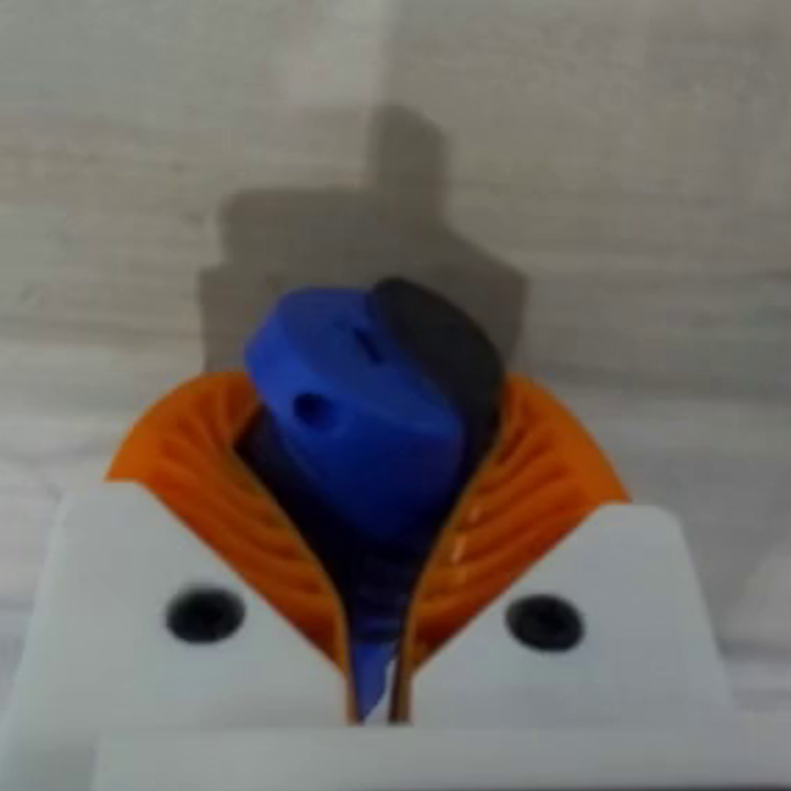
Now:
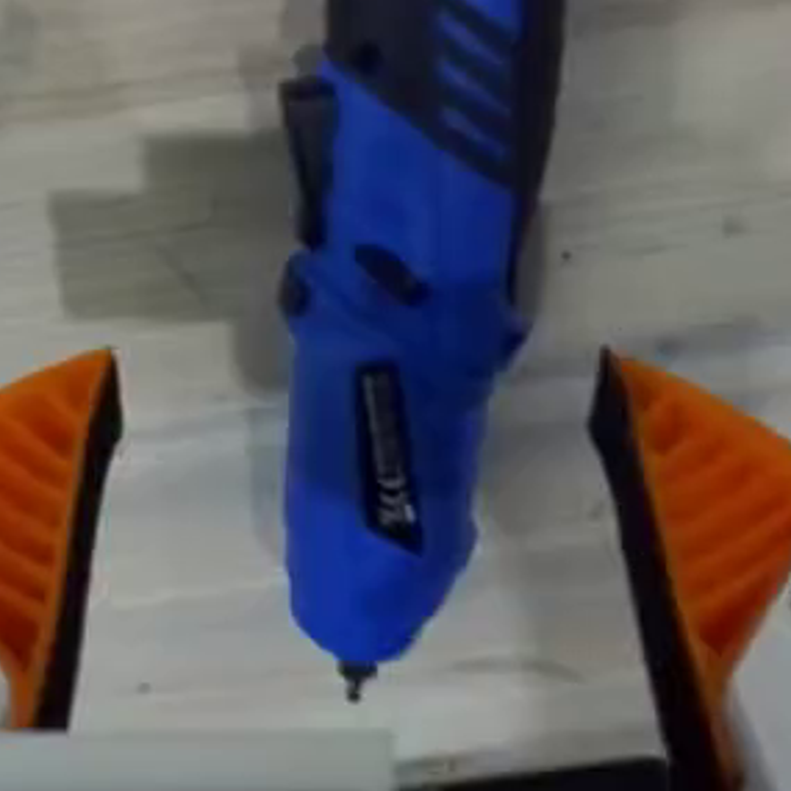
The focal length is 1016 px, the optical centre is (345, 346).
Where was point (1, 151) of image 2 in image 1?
out of view
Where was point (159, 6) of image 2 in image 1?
[62, 261]
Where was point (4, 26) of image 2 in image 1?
out of view
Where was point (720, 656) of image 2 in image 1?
on the gripper
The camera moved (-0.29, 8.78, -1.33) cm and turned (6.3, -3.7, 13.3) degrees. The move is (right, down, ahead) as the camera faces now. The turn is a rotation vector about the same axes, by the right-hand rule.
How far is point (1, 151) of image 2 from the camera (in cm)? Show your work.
Match in image 1: out of view, so can't triangulate
Estimated depth ≈ 22.6 cm
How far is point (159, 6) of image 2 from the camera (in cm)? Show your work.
Match in image 1: (62, 261)
Lens distortion: small
Corrected for the turn = (62, 261) rotated by (-6.3, 3.7, -13.3) degrees = (132, 431)
Disparity in y = 431 − 6 = 425 px
Pixels from centre = 431 − 346 = 85 px
Depth = (focal length × move down − pixels from centre × move ahead) ÷ disparity = (1016 × 8.78 − 85 × (-1.33)) ÷ 425 = (8920.48 − (-113.05)) ÷ 425 = 9033.53 ÷ 425 = 21.3 cm
